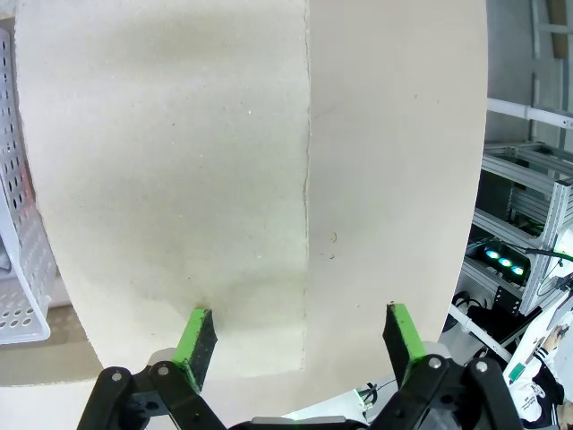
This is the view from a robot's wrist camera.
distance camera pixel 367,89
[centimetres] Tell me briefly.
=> Relative to the camera, pixel 367,89 sits at a depth of 26.4 cm.
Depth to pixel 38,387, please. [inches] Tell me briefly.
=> The camera sees pixel 38,387 at a depth of 6.0 in.
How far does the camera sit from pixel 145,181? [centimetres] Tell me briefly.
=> The distance between the lens and pixel 145,181 is 11.2 cm.
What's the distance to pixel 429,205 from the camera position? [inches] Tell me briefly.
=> From the viewpoint of this photo, pixel 429,205 is 13.7 in away.
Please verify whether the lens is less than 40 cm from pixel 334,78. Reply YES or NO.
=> YES
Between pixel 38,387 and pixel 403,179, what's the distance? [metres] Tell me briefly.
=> Measured point to point, pixel 38,387 and pixel 403,179 are 0.367 m apart.
